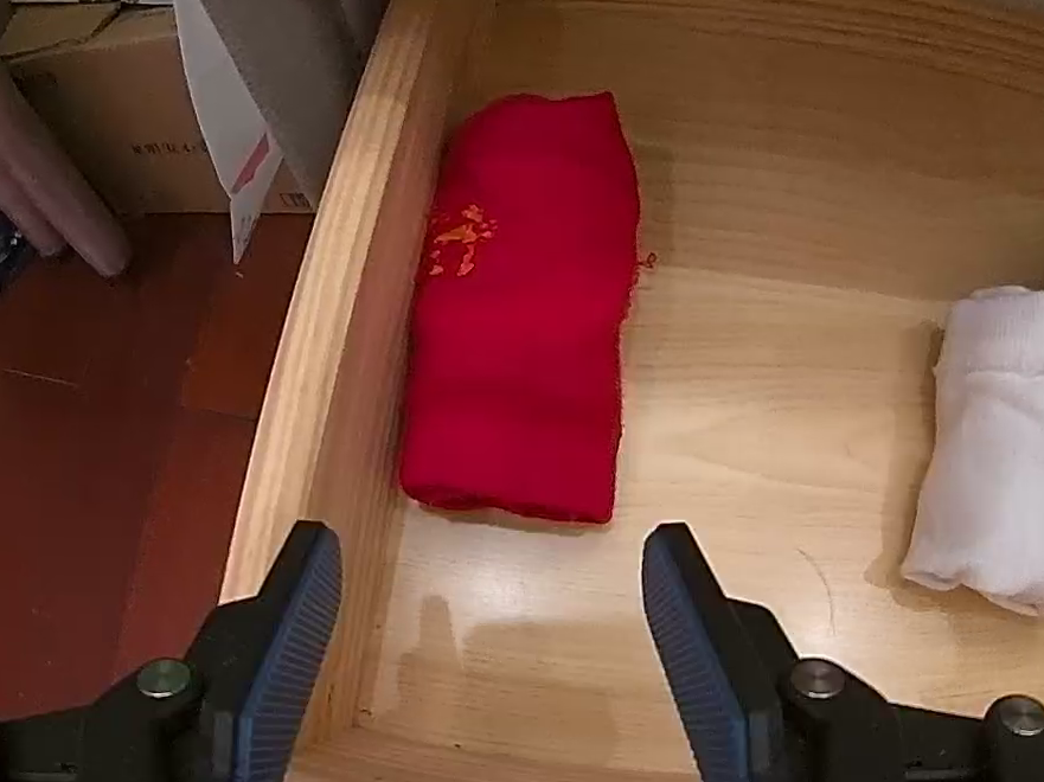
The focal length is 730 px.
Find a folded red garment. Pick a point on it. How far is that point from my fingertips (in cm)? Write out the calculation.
Where the fingertips would meet: pixel (488, 529), depth ≈ 13.1 cm
Folded red garment: pixel (524, 318), depth ≈ 19.4 cm
Forward = object depth - fingertip depth = 19.4 - 13.1 = 6.3 cm
Right of the fingertips ≈ 1.0 cm
Down from the fingertips ≈ -4.0 cm
Total distance = sqrt(forward^2 + right^2 + down^2) = sqrt(6.3^2 + 1.0^2 + (-4.0)^2) = 7.5 cm
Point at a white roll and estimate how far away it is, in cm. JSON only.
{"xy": [1016, 460], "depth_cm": 16.0}
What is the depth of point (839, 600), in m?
0.19
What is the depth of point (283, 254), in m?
0.64
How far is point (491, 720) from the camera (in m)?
0.19
